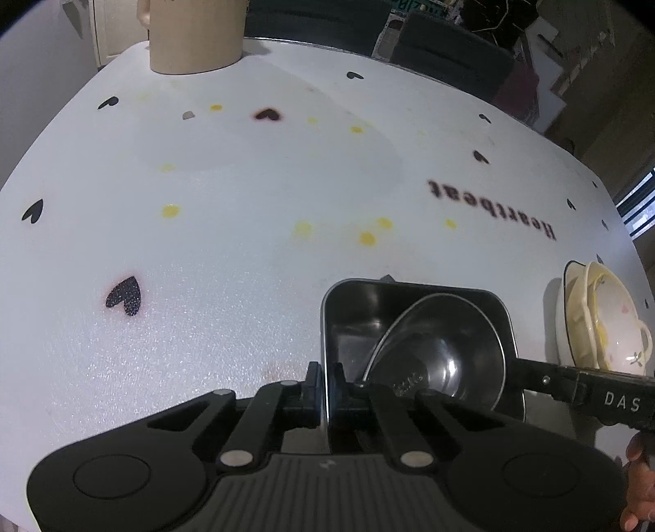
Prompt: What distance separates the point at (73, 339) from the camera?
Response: 16 cm

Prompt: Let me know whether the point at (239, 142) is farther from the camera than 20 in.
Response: No

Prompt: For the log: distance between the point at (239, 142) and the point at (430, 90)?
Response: 39 cm

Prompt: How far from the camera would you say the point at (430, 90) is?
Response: 43 cm

